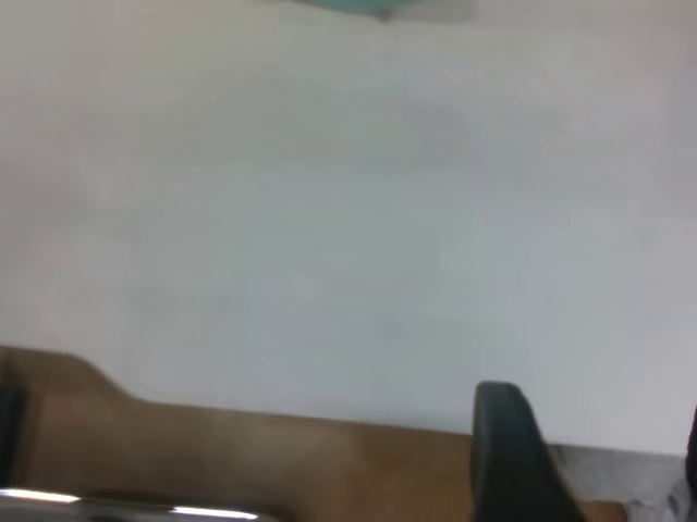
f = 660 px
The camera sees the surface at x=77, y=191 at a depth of 44 cm.
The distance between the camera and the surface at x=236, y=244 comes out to 43 cm.
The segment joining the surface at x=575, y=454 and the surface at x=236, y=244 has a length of 25 cm.
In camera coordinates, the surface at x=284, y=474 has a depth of 40 cm.
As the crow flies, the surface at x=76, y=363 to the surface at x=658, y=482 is 36 cm.
